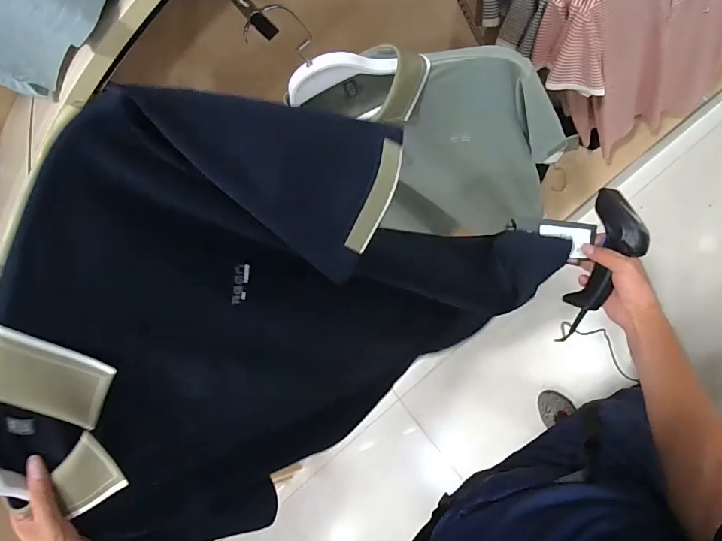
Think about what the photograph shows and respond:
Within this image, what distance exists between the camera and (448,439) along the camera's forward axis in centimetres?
167.1

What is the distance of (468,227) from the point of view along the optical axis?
1143mm

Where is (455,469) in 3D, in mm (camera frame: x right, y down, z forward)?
(361, 817, 1740)

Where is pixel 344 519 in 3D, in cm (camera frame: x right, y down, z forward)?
(-12.9, 107.5, 182.5)

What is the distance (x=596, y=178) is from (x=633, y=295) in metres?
0.95

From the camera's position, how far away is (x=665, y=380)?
407mm

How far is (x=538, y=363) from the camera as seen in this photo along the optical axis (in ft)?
4.50

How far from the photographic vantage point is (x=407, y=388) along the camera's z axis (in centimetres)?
159.6

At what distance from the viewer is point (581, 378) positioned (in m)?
1.28

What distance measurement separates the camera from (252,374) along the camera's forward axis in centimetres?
46.2

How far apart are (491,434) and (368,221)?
1.45 meters

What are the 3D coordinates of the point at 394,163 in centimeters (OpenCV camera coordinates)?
(2.2, -7.9, 33.6)

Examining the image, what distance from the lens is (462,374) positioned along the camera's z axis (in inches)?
60.10

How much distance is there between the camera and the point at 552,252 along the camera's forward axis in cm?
56.3
